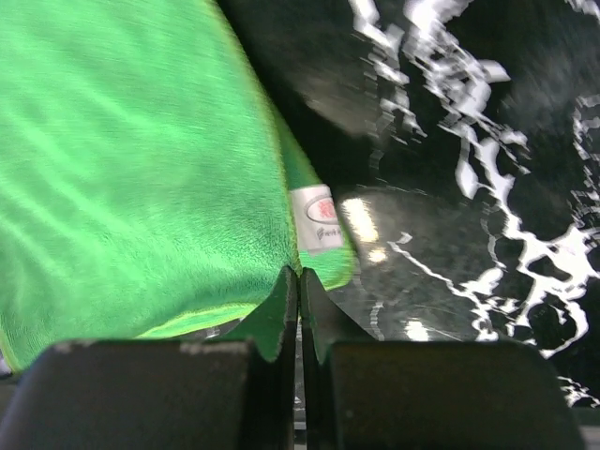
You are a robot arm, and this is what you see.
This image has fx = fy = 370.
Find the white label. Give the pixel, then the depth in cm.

(319,218), 17 centimetres

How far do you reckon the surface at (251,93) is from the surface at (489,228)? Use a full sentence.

distance from the surface at (251,93) to the surface at (489,228) is roughly 12 centimetres

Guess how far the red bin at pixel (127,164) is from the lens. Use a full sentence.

This photo doesn't show any red bin.

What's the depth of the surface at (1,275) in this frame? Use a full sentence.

From the lens, the surface at (1,275) is about 28 centimetres away.

